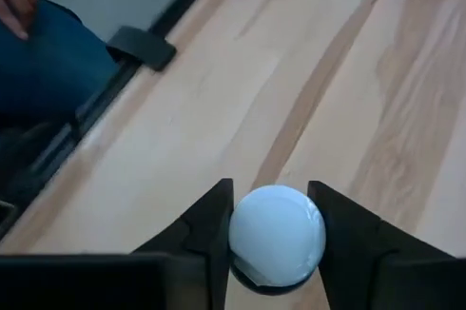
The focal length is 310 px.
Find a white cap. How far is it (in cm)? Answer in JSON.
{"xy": [277, 224], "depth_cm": 8.3}
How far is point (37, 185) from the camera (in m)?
0.22
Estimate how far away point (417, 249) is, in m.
0.06
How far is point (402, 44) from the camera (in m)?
0.24
